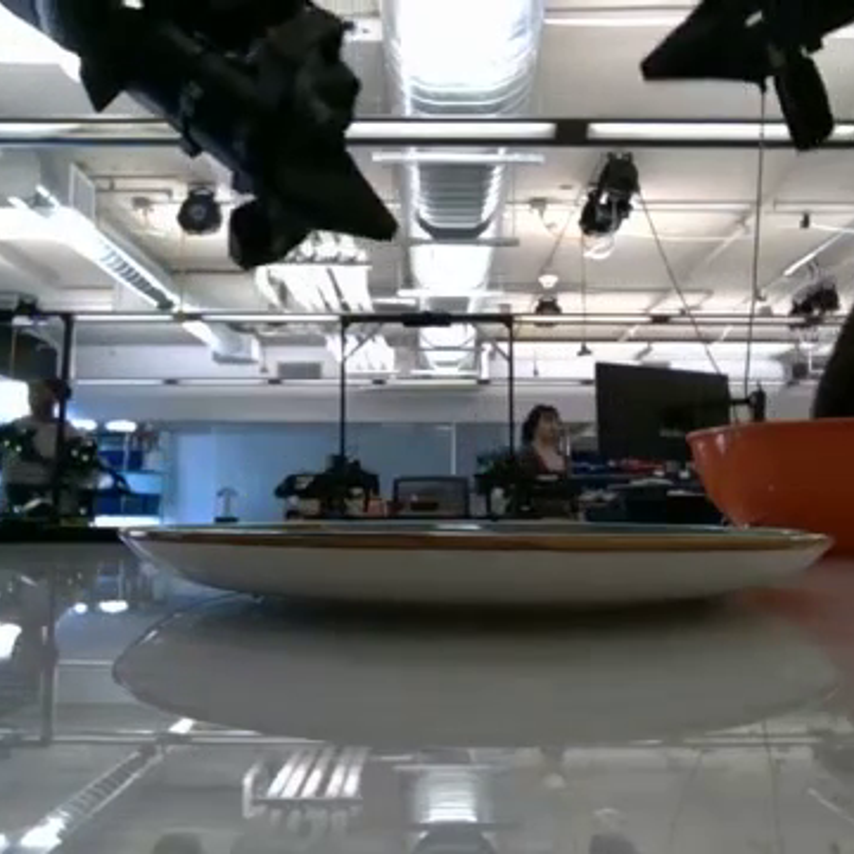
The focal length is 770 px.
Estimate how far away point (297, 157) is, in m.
0.464
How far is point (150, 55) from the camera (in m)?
0.473
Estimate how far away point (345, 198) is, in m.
0.476
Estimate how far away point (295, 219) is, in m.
0.494
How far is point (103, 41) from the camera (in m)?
0.477
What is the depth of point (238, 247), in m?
0.540
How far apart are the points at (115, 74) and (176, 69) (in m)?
0.048
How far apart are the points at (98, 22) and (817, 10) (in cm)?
43.8
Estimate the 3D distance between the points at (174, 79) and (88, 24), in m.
0.072
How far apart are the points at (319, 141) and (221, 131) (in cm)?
5.9
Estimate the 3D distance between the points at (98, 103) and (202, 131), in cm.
8.1
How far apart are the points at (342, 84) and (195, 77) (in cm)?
9.6
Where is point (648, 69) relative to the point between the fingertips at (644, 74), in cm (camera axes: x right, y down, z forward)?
0.0, 0.2, -1.0
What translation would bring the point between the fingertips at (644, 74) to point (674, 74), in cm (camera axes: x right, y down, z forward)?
1.6, 0.7, -1.5
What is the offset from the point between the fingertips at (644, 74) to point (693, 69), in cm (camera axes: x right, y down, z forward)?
2.6, 0.7, -2.2
